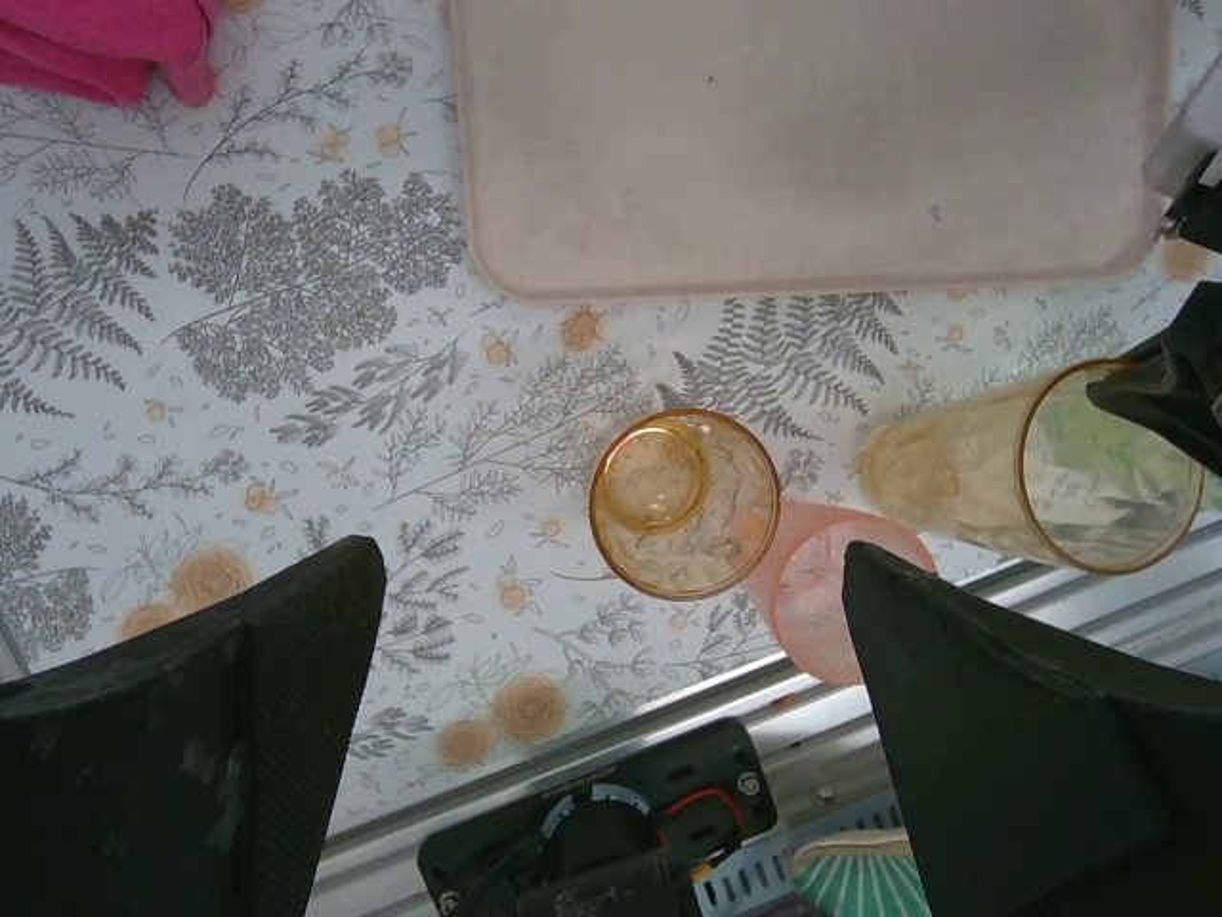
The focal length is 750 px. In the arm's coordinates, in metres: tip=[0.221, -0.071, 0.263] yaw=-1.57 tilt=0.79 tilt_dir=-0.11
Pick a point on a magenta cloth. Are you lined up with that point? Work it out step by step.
Magenta cloth: at (90, 48)
Where the gripper would land, going straight down: (563, 455)
Error right in the image ≈ -0.192 m
Error up in the image ≈ 0.172 m
Image right, in the arm's axes = (cos(yaw), sin(yaw)) = (cos(-1.57), sin(-1.57)) = (0.001, -1.000)
Image up, in the arm's axes = (-sin(yaw), cos(yaw)) = (1.000, 0.001)
Move = error right * image right + error up * image up = -0.192 * (0.001, -1.000) + 0.172 * (1.000, 0.001) = (0.172, 0.192) m
Target = tip + move = (0.221, -0.071) + (0.172, 0.192) = (0.393, 0.121) m
Length of the move = sqrt(0.172^2 + 0.192^2) = 0.258 m
Lined up (within 0.02 m)? 0.258 >= 0.02, so no
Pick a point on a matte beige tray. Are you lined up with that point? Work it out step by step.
Matte beige tray: at (663, 148)
Where the gripper would land, going straight down: (563, 455)
Error right in the image ≈ 0.052 m
Error up in the image ≈ 0.160 m
Image right, in the arm's axes = (cos(yaw), sin(yaw)) = (cos(-1.57), sin(-1.57)) = (0.001, -1.000)
Image up, in the arm's axes = (-sin(yaw), cos(yaw)) = (1.000, 0.001)
Move = error right * image right + error up * image up = 0.052 * (0.001, -1.000) + 0.160 * (1.000, 0.001) = (0.160, -0.052) m
Target = tip + move = (0.221, -0.071) + (0.160, -0.052) = (0.381, -0.123) m
Length of the move = sqrt(0.160^2 + (-0.052)^2) = 0.168 m
Lined up (within 0.02 m)? 0.168 >= 0.02, so no
